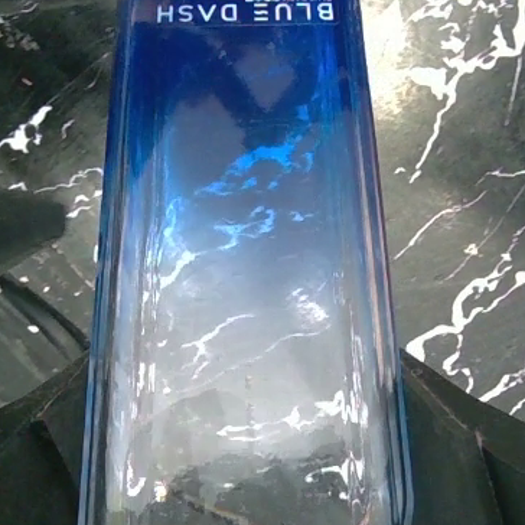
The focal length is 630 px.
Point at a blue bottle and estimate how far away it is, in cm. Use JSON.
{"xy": [245, 514], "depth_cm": 10.8}
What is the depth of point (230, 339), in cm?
11.9
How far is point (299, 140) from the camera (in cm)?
13.3
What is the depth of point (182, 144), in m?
0.132
